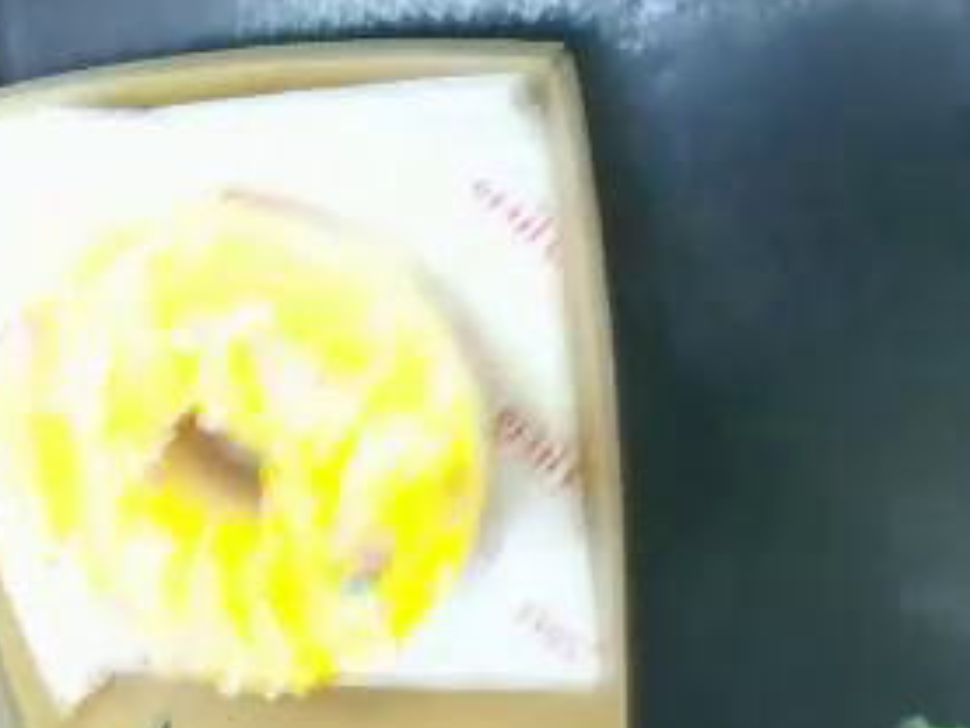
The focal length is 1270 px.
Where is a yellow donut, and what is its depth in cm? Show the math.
Position in the image: (239, 418)
Edge pixels: (84, 257), (422, 617)
Size in pixels = √((422 − 84)² + (617 − 257)²) = 494 px
Physical size ≈ 8.7 cm
Depth = focal length × physical size ÷ size in pixels = 1270 × 8.7 ÷ 494 = 22.4 cm
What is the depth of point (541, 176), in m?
0.197
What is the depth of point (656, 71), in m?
0.211
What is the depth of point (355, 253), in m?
0.205
